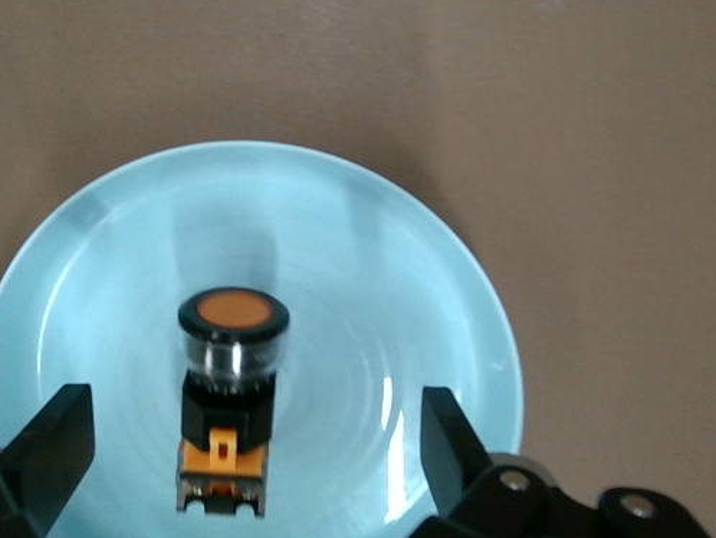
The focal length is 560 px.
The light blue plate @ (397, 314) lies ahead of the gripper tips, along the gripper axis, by 3 cm.
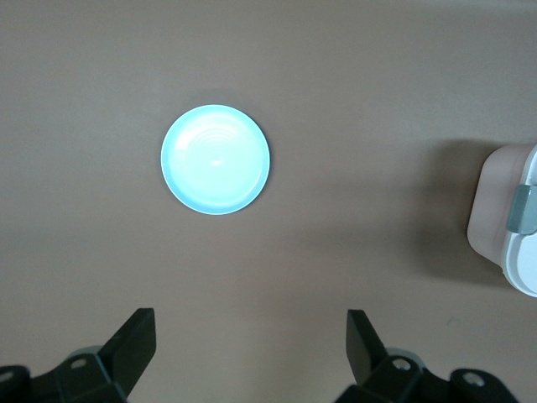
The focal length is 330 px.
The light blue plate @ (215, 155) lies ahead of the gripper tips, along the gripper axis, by 41 cm.
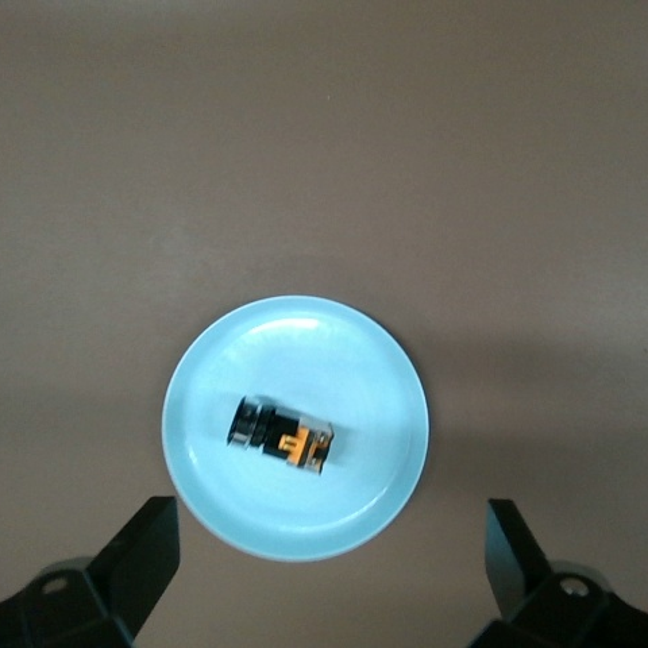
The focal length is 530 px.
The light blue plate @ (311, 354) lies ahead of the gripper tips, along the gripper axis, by 21 cm.
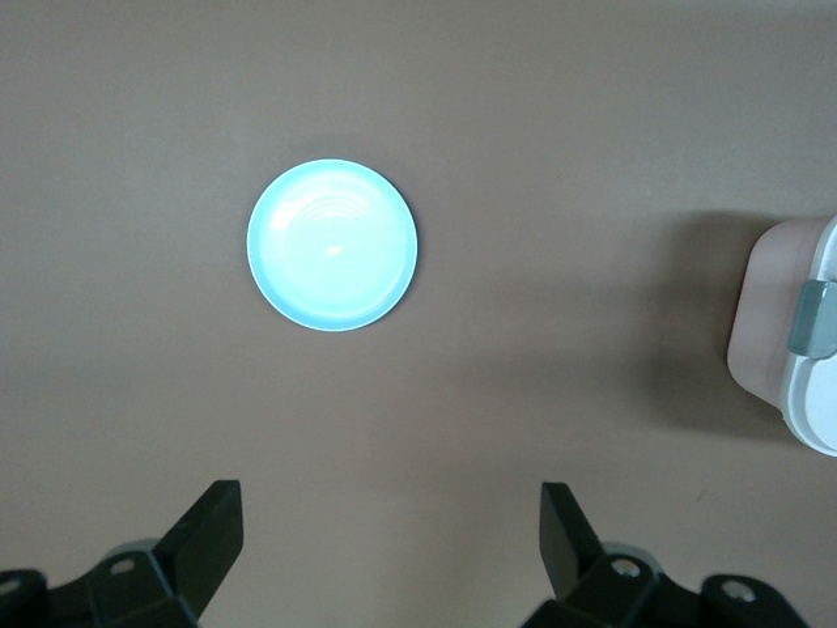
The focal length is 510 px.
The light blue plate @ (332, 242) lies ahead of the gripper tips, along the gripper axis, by 41 cm.
